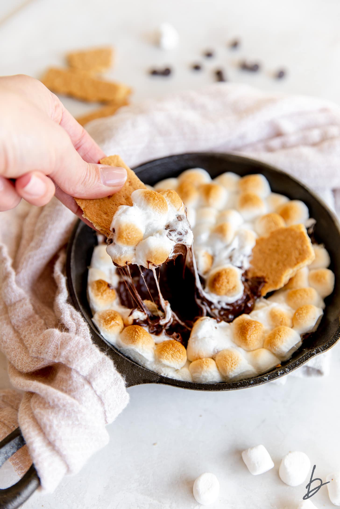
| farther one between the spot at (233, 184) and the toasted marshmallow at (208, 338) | The spot at (233, 184) |
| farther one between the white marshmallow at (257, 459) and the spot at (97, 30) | The spot at (97, 30) |
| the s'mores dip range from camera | 43.0 cm |
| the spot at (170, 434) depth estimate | 41.0 cm |
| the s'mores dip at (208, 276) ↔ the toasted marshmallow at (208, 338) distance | 4.9 cm |
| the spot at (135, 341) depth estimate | 39.1 cm |
